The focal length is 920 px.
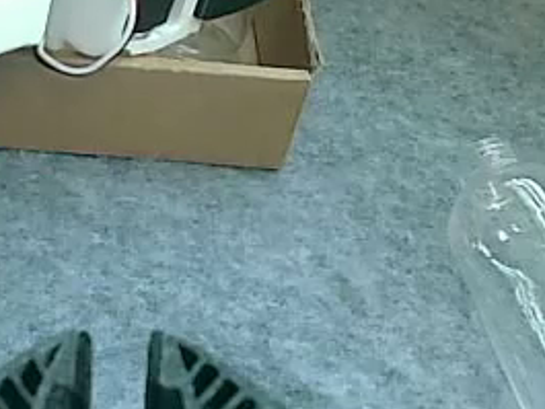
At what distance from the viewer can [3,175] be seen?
0.279 metres

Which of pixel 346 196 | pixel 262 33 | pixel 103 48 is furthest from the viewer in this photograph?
pixel 262 33

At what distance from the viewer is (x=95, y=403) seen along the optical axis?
0.229m

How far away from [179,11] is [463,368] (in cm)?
13.0

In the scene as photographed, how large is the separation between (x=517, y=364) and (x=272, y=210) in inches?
3.30

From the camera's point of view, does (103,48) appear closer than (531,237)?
Yes

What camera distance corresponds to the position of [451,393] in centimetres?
25.9

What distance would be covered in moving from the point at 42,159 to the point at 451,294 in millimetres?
132

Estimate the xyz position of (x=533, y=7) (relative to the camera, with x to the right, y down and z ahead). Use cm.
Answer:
(11.5, -8.8, 42.9)

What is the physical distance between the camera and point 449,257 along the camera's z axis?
0.978ft

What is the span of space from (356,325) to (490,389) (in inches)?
1.53

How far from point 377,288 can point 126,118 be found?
92 mm

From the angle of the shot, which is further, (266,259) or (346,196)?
(346,196)

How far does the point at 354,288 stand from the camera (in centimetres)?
27.9

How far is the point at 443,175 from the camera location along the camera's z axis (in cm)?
32.8

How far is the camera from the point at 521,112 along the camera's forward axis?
0.367 m

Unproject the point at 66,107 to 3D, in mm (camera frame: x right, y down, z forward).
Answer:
(-63, -30, 279)

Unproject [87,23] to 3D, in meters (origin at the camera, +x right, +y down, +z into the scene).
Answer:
(-0.050, -0.050, 0.248)

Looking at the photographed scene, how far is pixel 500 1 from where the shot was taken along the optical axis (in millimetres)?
427

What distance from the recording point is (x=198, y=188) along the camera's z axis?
29.5cm

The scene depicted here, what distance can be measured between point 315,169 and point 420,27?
0.370 feet

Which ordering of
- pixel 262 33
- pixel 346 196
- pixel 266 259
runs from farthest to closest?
pixel 262 33 → pixel 346 196 → pixel 266 259

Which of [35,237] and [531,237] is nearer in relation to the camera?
[35,237]
